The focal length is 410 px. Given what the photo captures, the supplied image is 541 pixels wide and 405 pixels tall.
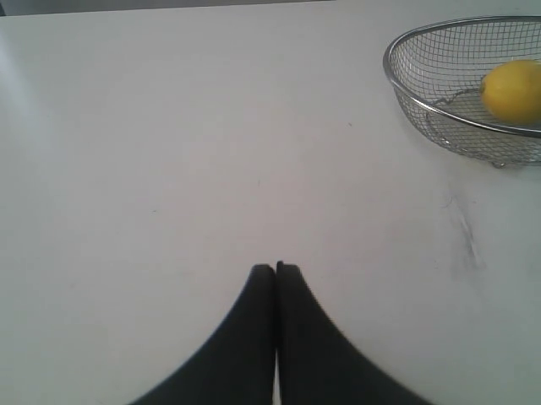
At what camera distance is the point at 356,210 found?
0.32m

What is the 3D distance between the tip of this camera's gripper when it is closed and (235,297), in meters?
0.15

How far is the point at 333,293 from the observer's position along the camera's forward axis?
0.862 feet

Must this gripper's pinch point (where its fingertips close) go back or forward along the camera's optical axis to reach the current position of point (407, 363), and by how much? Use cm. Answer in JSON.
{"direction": "forward", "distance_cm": 10.9}

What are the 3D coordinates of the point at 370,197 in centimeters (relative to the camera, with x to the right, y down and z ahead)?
(8.1, 1.0, 33.1)

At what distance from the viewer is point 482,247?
290mm

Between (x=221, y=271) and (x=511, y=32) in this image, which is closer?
(x=221, y=271)

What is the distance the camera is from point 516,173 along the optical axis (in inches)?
13.66

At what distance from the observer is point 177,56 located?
53.3cm

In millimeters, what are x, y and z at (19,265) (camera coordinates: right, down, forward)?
(-166, 54, 280)

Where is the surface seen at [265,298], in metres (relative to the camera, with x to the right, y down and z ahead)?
(-0.001, 0.026, 0.095)

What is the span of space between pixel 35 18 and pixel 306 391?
737mm

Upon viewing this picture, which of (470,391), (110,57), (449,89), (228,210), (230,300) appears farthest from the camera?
(110,57)

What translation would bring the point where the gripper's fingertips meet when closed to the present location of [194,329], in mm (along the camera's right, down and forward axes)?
(-45, 53, 125)

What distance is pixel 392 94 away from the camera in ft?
1.50

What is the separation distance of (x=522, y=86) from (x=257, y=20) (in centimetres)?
39.6

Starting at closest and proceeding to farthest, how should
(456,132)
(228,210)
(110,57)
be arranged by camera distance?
(228,210)
(456,132)
(110,57)

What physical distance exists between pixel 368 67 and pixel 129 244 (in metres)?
0.36

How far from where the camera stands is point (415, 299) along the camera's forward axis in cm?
26.0

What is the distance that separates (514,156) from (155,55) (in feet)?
1.38

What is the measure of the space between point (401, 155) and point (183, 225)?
0.660ft

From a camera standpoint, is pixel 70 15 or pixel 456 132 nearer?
pixel 456 132

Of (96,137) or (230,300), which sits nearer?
(230,300)

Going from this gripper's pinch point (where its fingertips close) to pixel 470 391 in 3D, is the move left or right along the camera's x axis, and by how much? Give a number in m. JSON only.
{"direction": "right", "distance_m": 0.102}

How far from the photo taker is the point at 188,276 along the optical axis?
0.27 meters

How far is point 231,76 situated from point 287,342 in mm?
447

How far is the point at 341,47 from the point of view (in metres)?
0.55
